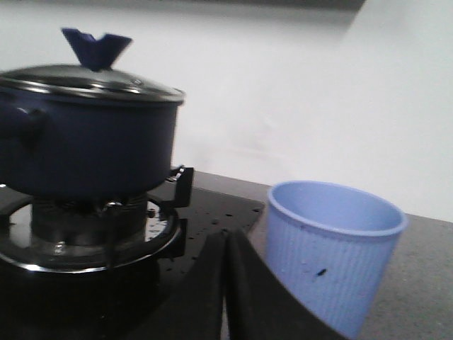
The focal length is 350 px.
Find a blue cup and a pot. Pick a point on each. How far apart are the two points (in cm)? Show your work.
Blue cup: at (334, 234), depth ~ 19.4 cm
Pot: at (87, 129), depth ~ 25.8 cm
Gap across the image ~ 17.6 cm
Depth gap = 25.8 - 19.4 = 6.4 cm
Total distance = sqrt(gap across the image**2 + depth gap**2) = sqrt(17.6**2 + 6.4**2) = 18.7 cm
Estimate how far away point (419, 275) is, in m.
0.35
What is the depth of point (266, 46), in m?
0.54
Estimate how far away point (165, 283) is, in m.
0.28
